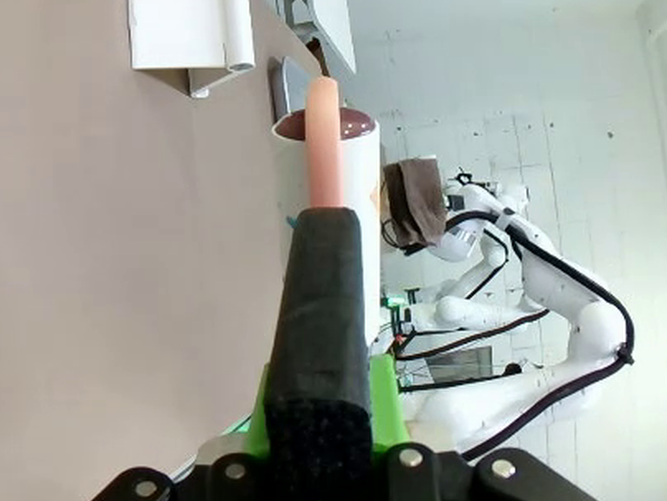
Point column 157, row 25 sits 49.7 centimetres from the camera.
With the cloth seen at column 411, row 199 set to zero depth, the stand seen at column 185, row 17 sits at -49.4 centimetres.
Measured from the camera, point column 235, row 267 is 68.4 centimetres away.
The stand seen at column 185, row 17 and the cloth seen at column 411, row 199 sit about 57.6 centimetres from each other.
